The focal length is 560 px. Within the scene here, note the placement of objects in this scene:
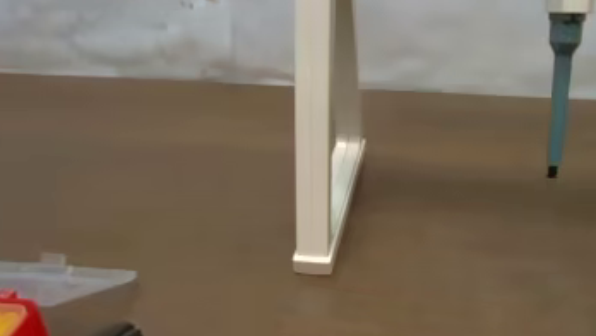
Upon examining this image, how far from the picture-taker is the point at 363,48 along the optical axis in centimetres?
60.7

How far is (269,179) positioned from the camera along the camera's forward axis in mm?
478

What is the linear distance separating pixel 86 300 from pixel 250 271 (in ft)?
0.33

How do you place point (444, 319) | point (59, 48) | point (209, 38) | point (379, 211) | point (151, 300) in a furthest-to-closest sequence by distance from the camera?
1. point (59, 48)
2. point (209, 38)
3. point (379, 211)
4. point (151, 300)
5. point (444, 319)

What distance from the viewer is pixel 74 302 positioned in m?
0.36

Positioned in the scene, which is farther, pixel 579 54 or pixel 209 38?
pixel 209 38

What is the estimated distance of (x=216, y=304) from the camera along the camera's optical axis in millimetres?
356

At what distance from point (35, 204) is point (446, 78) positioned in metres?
0.41

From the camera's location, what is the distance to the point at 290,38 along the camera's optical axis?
2.035 ft

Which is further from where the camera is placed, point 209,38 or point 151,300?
point 209,38

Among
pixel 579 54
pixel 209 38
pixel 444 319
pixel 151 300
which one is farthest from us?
pixel 209 38

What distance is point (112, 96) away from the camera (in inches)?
25.30

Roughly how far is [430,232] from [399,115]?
0.636 ft

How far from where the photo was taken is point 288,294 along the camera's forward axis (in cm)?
35.9

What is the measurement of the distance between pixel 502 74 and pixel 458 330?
0.35 meters

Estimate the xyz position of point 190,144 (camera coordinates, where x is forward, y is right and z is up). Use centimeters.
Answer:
(53.8, -9.6, 2.2)

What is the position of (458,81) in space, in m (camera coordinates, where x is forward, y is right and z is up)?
(0.597, 0.176, 0.095)

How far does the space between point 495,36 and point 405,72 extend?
0.342ft

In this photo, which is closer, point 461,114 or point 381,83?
point 461,114

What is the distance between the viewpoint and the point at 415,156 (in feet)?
1.61

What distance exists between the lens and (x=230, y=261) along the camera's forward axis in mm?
390

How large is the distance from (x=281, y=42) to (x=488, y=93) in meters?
0.23

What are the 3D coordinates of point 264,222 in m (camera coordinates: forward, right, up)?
(0.426, -0.023, -0.040)
